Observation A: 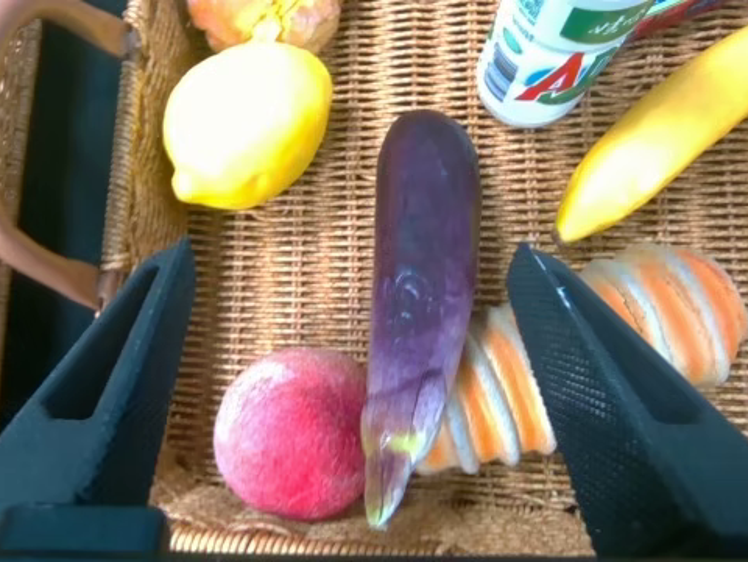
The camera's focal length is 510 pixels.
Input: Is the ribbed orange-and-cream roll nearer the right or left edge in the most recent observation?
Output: right
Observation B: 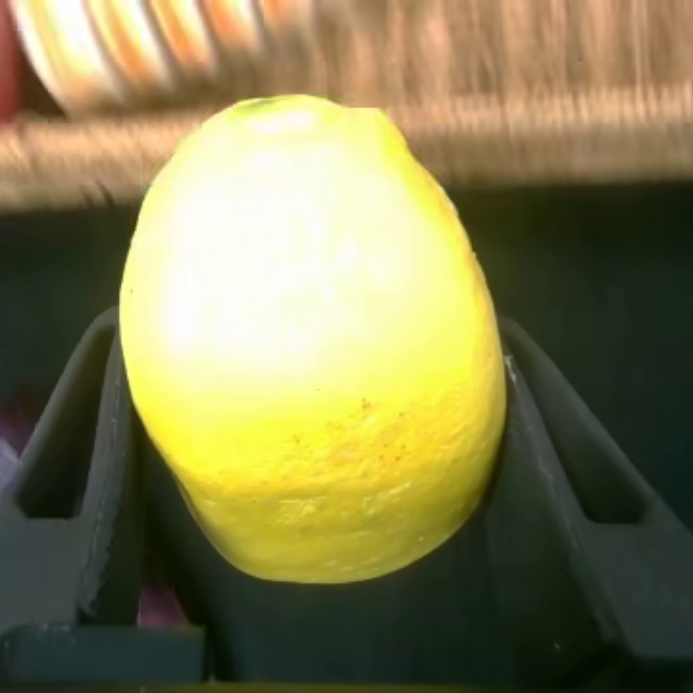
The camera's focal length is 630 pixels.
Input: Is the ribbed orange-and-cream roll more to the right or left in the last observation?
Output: left
